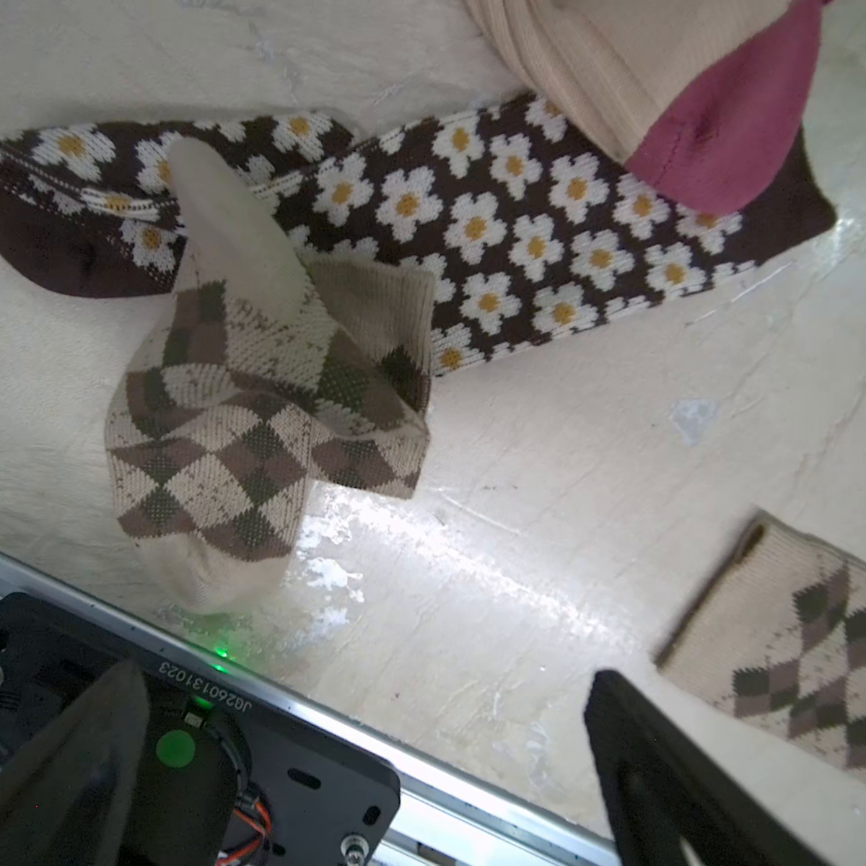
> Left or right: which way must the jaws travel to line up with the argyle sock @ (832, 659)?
right
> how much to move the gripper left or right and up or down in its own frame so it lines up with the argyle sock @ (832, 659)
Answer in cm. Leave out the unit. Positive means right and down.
(18.5, 8.3)
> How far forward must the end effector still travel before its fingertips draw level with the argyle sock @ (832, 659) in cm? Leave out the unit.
7.2
